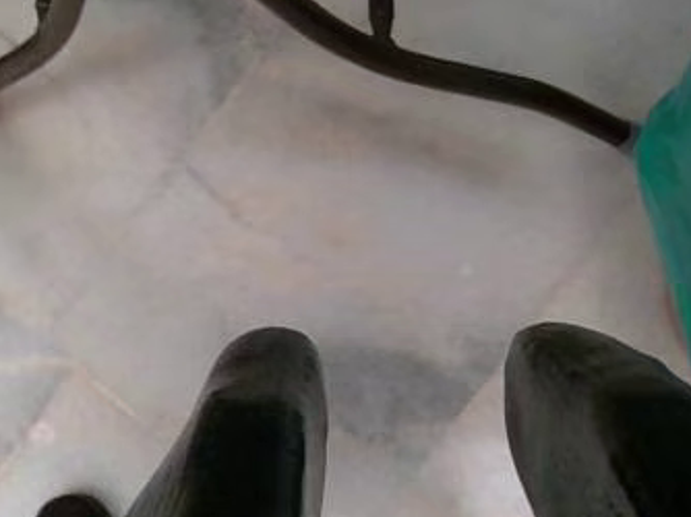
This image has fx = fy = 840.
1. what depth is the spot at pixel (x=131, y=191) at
721 mm or so.
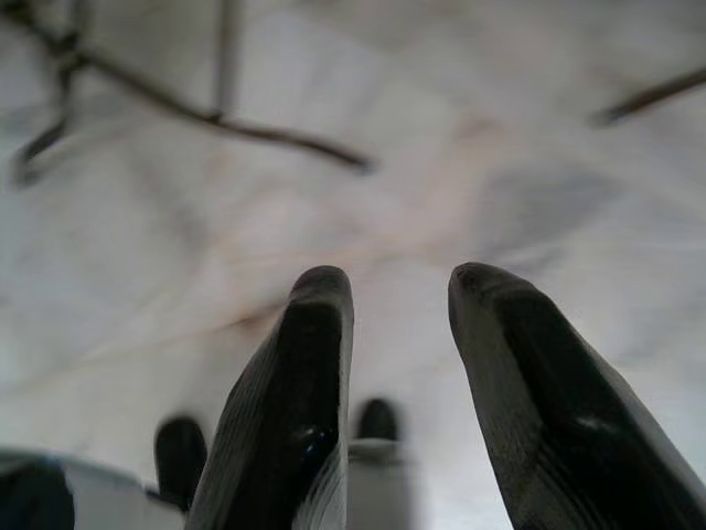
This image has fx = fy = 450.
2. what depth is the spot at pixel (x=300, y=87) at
794 mm or so.
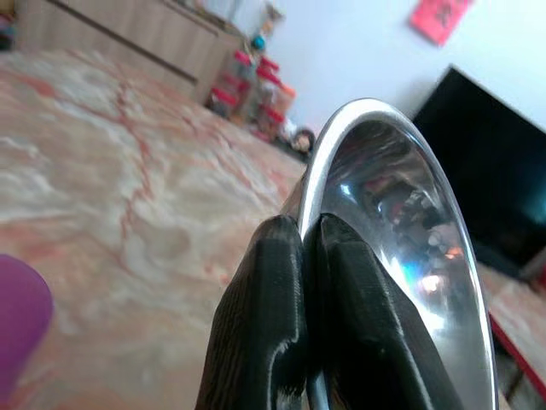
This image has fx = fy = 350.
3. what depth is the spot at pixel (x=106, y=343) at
241 mm or so.
